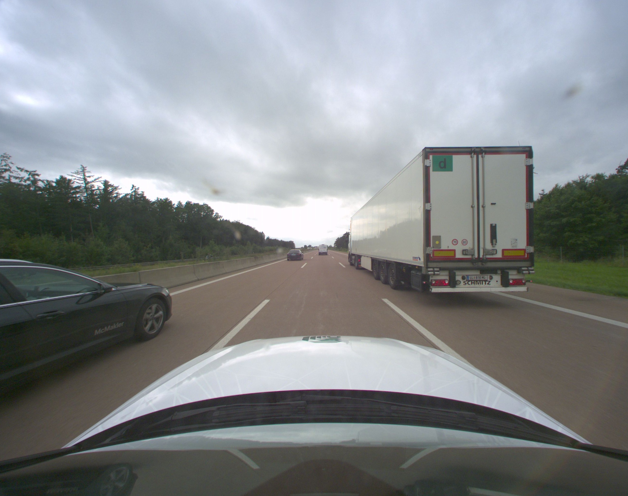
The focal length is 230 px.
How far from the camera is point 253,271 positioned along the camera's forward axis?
15.9 metres

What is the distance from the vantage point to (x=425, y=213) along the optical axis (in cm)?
570

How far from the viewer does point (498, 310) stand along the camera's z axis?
17.9 feet

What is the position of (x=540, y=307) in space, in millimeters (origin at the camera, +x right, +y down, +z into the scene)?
(5469, 1469, 5775)

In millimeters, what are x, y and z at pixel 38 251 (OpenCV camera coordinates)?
(-39995, 668, 33539)

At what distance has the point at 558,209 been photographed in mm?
29335

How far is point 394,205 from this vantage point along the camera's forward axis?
7.99 meters

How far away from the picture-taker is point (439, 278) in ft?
16.4

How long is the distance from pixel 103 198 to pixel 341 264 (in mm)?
87721

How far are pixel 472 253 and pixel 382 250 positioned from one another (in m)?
4.90

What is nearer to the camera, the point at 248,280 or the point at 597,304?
the point at 597,304

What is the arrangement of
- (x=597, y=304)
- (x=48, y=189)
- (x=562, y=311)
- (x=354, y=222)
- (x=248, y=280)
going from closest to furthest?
(x=562, y=311), (x=597, y=304), (x=248, y=280), (x=354, y=222), (x=48, y=189)

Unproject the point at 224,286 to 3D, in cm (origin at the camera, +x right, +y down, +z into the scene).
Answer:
(-392, 165, 985)

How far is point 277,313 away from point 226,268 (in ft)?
36.7

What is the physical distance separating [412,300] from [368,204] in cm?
668

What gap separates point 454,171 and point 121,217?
9835 cm

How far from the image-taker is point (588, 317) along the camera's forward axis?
4.87m

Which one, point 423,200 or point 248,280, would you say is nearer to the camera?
point 423,200

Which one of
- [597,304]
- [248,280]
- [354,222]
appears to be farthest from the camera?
[354,222]

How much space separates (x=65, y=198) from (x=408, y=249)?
97408 mm

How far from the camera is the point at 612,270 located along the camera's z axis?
16.6m

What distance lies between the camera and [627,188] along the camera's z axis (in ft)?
139

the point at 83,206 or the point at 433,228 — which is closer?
the point at 433,228
